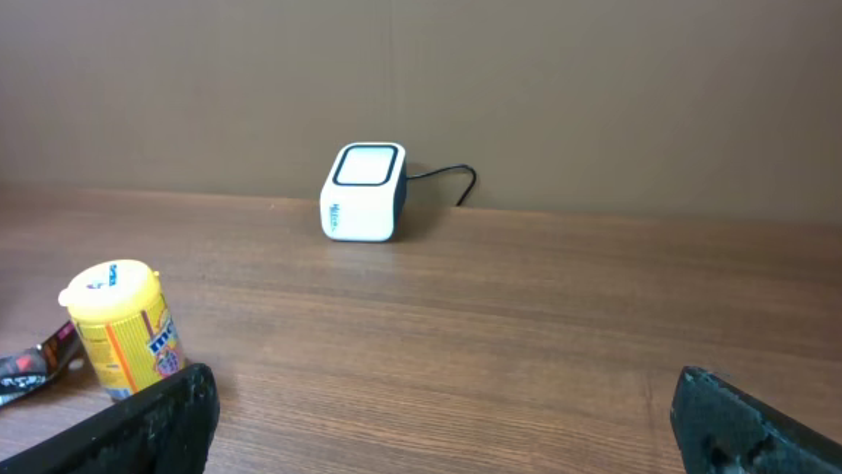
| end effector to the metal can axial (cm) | 19.1 |
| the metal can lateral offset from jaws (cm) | 22.7 left |
